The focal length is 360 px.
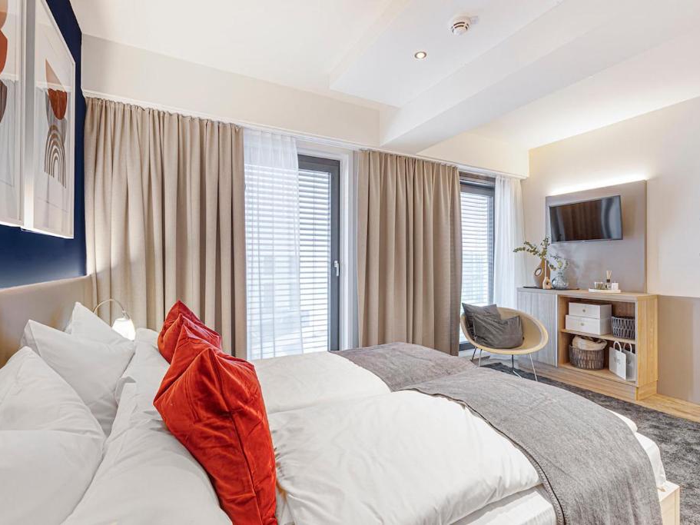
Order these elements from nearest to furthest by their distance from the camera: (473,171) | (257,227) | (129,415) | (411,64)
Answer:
(129,415) < (411,64) < (257,227) < (473,171)

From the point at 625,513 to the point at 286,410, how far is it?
3.98ft

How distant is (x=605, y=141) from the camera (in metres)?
3.70

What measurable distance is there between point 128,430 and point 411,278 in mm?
3047

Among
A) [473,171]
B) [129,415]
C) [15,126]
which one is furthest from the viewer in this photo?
[473,171]

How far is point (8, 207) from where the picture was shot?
1.18 meters

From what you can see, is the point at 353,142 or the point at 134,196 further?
the point at 353,142

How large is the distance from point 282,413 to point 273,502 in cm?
50

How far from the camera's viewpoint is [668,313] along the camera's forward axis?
3213 millimetres

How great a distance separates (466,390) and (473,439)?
390 millimetres

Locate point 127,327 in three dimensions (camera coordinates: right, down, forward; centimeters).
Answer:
(-131, 39, 221)

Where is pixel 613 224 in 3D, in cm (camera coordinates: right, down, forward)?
(269, -39, 354)

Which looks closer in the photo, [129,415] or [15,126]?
[129,415]

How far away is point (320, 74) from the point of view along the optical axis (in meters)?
2.87

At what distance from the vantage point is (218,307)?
9.51ft

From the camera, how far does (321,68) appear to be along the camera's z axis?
279 centimetres

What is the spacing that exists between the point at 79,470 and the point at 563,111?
4118 mm

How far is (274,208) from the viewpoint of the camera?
10.3 feet

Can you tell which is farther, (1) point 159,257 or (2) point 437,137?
(2) point 437,137

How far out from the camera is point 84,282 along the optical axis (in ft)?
7.16

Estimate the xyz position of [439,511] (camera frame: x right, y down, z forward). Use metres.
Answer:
(0.23, 0.64, 0.92)

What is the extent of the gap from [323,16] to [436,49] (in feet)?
2.38

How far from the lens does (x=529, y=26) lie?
2011 mm
